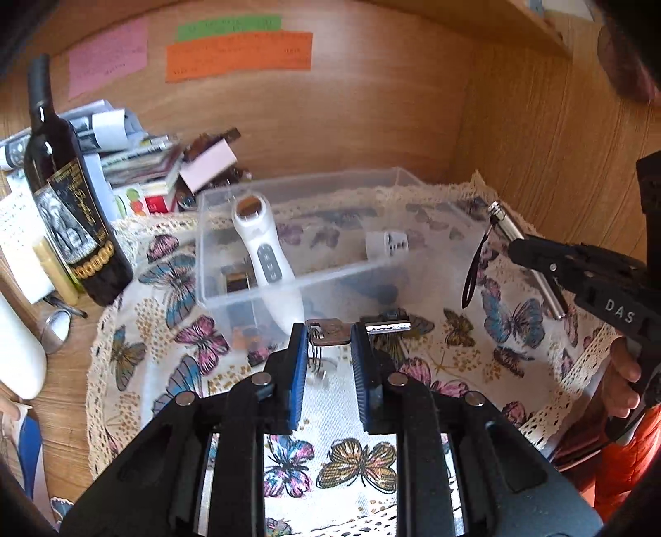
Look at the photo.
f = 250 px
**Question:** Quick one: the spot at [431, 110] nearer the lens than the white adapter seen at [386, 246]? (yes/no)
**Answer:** No.

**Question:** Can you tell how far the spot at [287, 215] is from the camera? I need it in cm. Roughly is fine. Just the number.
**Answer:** 33

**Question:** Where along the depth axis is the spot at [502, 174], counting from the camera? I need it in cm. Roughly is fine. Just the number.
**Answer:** 35

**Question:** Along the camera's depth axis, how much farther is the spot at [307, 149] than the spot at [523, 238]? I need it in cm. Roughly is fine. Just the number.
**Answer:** 23

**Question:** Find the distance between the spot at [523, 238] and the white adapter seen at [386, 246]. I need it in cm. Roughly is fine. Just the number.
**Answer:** 13

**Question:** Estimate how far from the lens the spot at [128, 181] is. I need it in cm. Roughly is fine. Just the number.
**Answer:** 20

